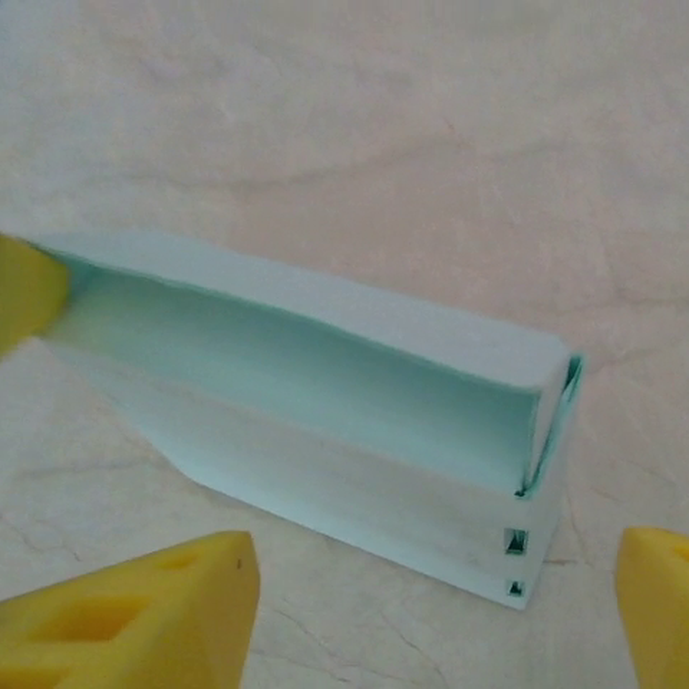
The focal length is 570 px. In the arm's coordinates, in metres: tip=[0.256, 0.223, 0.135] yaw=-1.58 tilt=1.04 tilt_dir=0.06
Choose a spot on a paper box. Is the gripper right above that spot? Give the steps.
Paper box: pixel (396, 424)
Where the gripper would land: (483, 640)
Error right in the picture: about -0.011 m
Error up in the picture: about 0.033 m
Picture right, in the arm's axes = (cos(yaw), sin(yaw)) = (cos(-1.58), sin(-1.58)) = (-0.009, -1.000)
Picture up, in the arm's axes = (-sin(yaw), cos(yaw)) = (1.000, -0.009)
Move = error right * picture right + error up * picture up = -0.011 * (-0.009, -1.000) + 0.033 * (1.000, -0.009) = (0.033, 0.011) m
Target = tip + move = (0.256, 0.223) + (0.033, 0.011) = (0.289, 0.234) m
Length of the move = sqrt(0.033^2 + 0.011^2) = 0.035 m
Lined up (within 0.02 m)? 0.035 >= 0.02, so no
